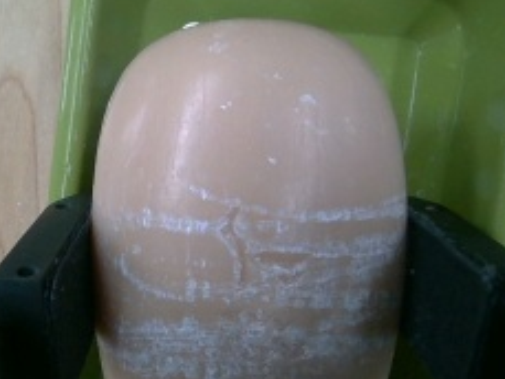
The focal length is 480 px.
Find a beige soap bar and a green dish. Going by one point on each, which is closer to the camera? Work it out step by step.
Beige soap bar: pixel (250, 177), depth ≈ 6.4 cm
Green dish: pixel (453, 18), depth ≈ 9.7 cm
Comparison: 6.4 < 9.7
Answer: beige soap bar
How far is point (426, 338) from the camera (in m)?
0.072
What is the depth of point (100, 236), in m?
0.073
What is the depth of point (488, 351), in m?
0.061
